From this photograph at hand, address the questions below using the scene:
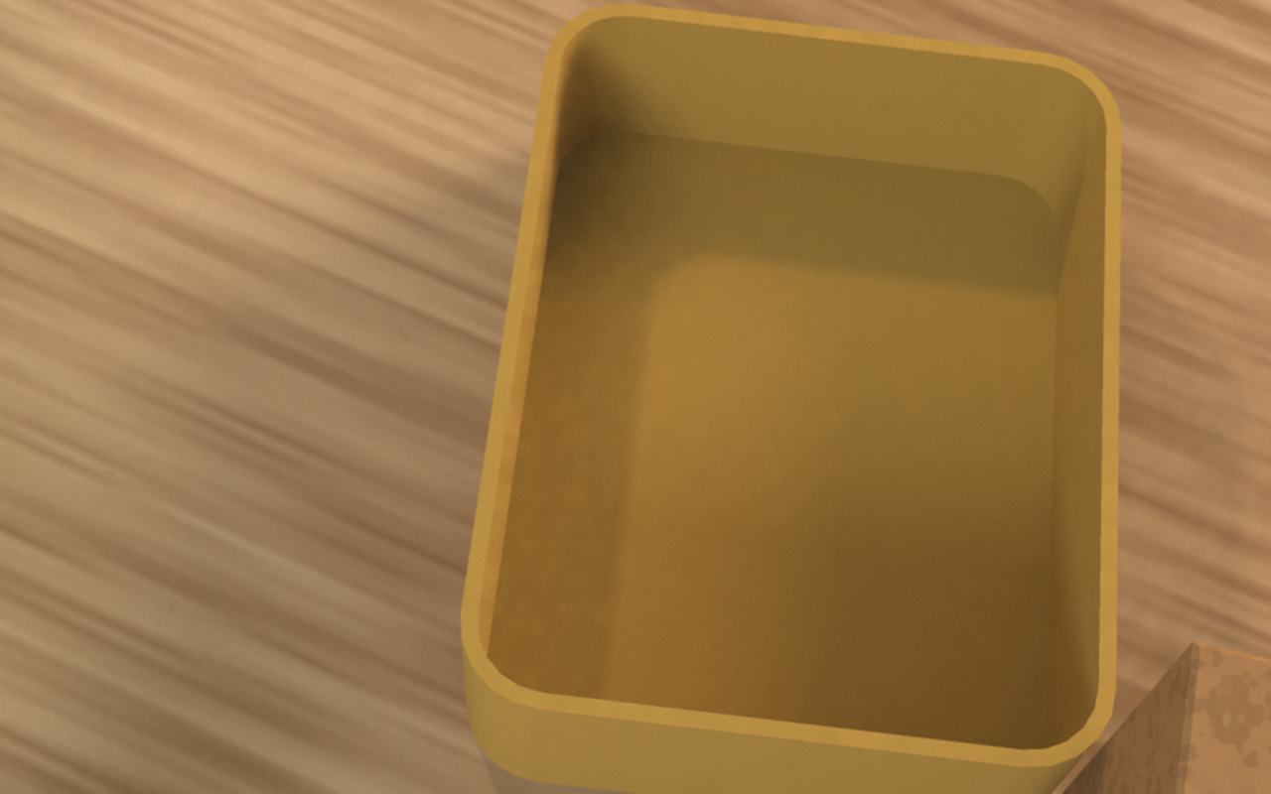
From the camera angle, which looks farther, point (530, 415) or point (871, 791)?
point (530, 415)

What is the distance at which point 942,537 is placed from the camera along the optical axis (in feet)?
1.098

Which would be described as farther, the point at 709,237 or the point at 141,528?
the point at 709,237

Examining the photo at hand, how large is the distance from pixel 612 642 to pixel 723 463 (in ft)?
0.115

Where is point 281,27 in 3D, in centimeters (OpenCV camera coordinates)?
(-6.2, -6.5, 37.4)

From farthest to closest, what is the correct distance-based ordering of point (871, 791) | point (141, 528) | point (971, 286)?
point (971, 286), point (141, 528), point (871, 791)

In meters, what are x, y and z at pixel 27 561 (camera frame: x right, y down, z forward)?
(-0.094, 0.025, 0.329)

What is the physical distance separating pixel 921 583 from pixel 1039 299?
0.056 meters

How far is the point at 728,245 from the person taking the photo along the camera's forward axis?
0.356 metres

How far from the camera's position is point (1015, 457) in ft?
1.120

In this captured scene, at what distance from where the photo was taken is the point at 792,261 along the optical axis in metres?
0.355

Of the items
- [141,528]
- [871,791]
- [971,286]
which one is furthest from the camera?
[971,286]

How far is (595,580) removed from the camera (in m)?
0.329

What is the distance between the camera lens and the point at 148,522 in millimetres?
333

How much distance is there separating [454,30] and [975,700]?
0.148 metres

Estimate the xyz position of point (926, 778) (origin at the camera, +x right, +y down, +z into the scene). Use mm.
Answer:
(40, 53, 294)

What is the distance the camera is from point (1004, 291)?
354mm

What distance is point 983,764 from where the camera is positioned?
0.938 feet

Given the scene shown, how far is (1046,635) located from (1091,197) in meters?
0.069

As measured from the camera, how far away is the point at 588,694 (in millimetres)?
321

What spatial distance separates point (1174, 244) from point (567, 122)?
106 millimetres

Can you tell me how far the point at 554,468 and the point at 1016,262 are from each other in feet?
0.283
